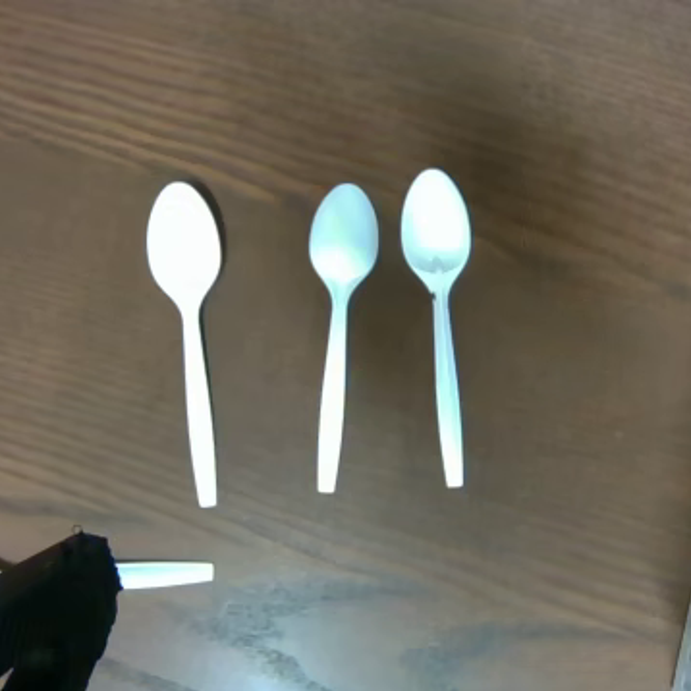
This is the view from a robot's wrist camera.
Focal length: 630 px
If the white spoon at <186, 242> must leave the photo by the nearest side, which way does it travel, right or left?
left

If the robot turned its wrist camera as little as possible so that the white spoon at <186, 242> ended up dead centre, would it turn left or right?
left

